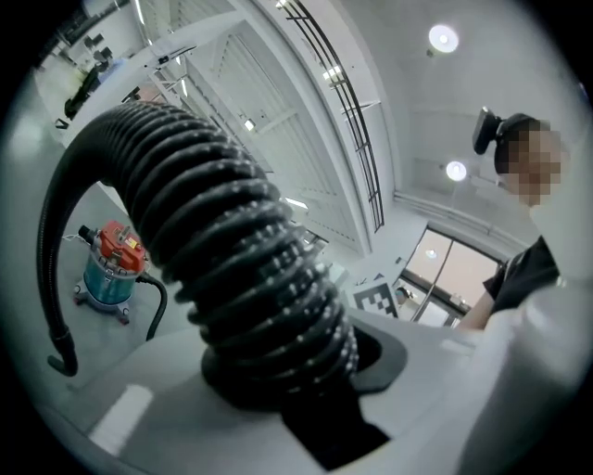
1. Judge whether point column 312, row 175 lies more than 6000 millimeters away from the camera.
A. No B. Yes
A
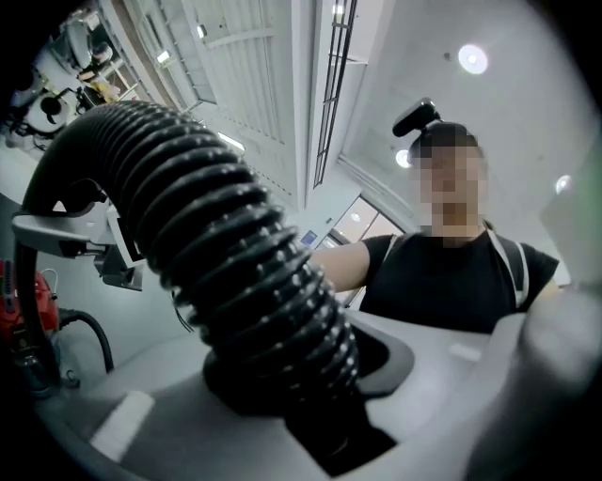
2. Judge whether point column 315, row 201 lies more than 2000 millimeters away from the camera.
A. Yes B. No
A
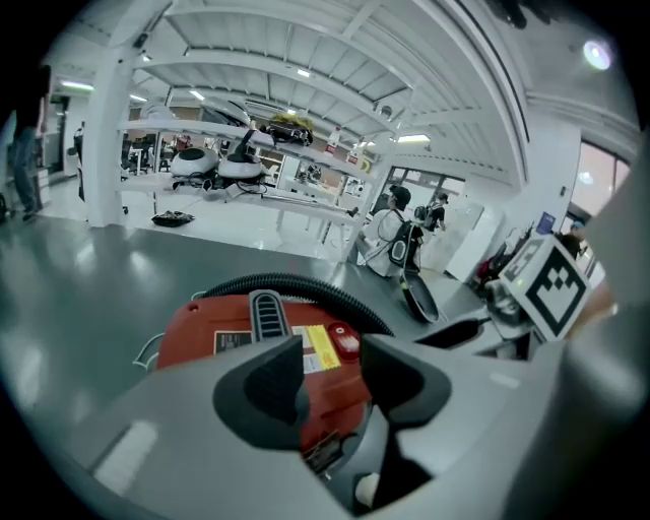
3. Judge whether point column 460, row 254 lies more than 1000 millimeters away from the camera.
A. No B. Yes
B
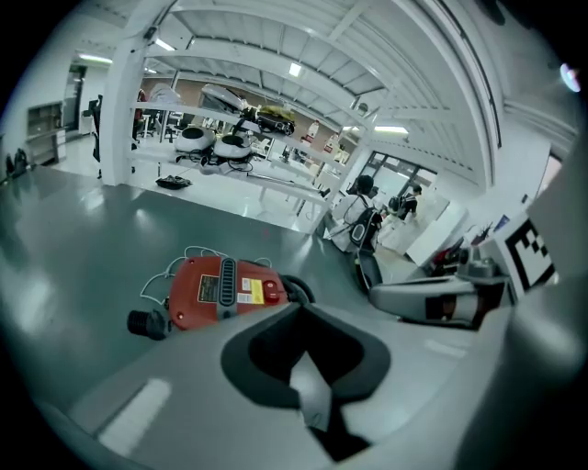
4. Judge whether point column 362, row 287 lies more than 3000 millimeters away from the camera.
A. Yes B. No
B
